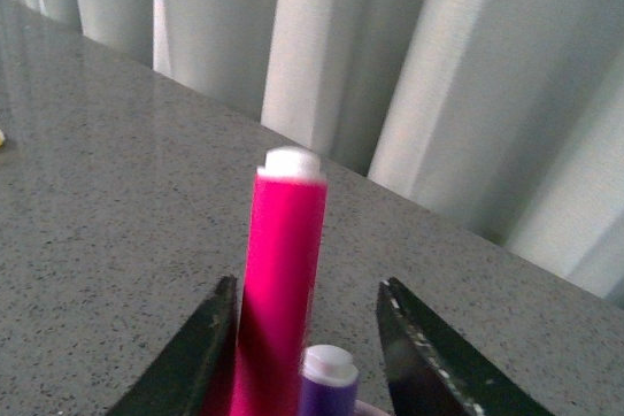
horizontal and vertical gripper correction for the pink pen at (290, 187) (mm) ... left 3; up 29
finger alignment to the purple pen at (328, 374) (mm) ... right 7; down 20
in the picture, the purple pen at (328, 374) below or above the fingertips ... below
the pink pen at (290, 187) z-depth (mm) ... 81
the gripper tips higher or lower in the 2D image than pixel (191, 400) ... higher
